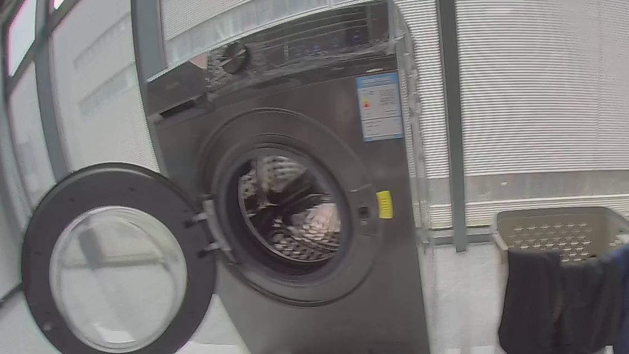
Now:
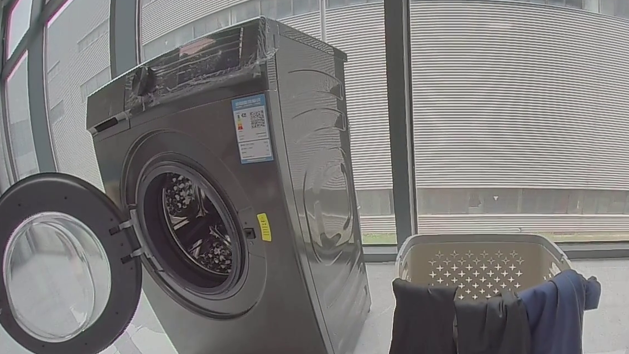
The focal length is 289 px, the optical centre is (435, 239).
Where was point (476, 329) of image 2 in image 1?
[578, 287]
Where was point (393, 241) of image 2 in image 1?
[449, 226]
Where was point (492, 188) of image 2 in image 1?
[535, 169]
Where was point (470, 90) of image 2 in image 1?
[514, 76]
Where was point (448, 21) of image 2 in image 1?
[491, 11]
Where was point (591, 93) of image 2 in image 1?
[622, 77]
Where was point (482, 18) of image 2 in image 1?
[522, 8]
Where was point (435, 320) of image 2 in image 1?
[546, 281]
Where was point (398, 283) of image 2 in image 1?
[511, 251]
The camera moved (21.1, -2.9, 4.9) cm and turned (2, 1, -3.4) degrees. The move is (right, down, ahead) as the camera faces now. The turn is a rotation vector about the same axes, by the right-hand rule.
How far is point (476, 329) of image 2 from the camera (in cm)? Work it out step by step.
Same point in image 1: (578, 287)
Lens distortion: too large to triangulate
Depth: about 52.6 cm
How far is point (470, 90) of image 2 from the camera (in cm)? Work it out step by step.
Same point in image 1: (514, 76)
Lens distortion: too large to triangulate
Depth: about 108.8 cm
